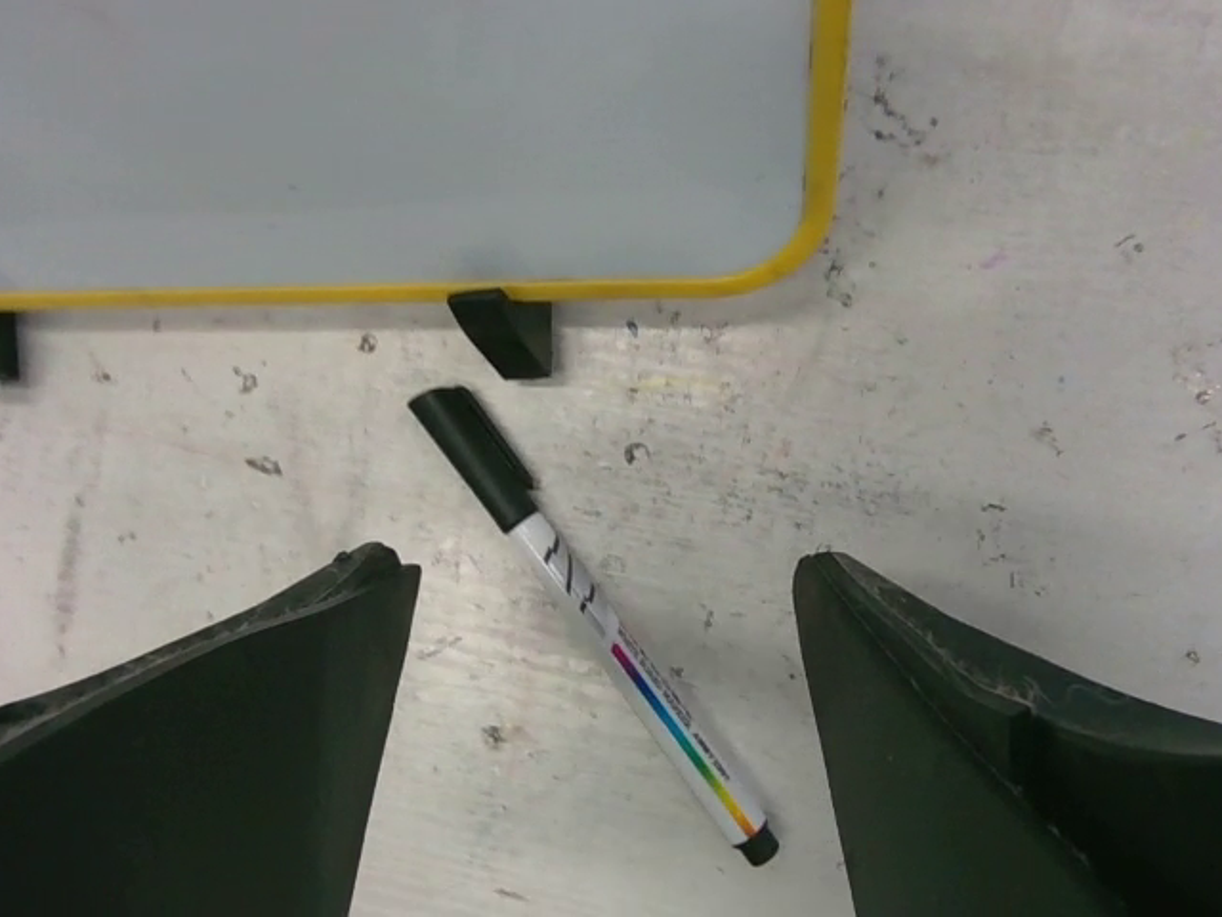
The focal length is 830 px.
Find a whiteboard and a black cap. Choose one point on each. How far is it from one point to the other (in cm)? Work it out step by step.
Whiteboard: at (84, 151), depth: about 16.6 cm
Black cap: at (445, 409), depth: about 20.9 cm
Gap across the image: about 8.2 cm
Depth gap = 20.9 - 16.6 = 4.3 cm
Distance = sqrt(gap across the image^2 + depth gap^2) = sqrt(8.2^2 + 4.3^2) = 9.3 cm
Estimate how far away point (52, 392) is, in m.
0.24
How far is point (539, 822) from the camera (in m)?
0.21
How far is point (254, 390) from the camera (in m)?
0.23
